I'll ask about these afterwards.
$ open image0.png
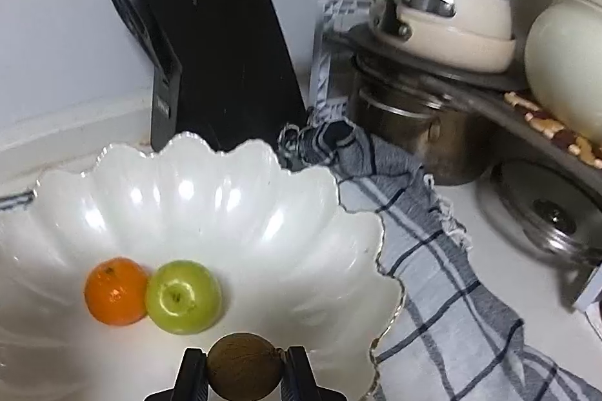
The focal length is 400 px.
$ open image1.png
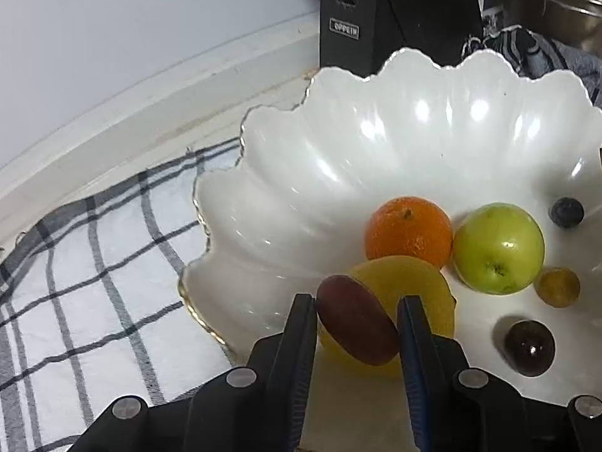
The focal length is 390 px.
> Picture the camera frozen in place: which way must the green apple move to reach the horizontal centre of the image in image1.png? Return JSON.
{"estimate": "left"}
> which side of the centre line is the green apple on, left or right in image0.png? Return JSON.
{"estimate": "left"}
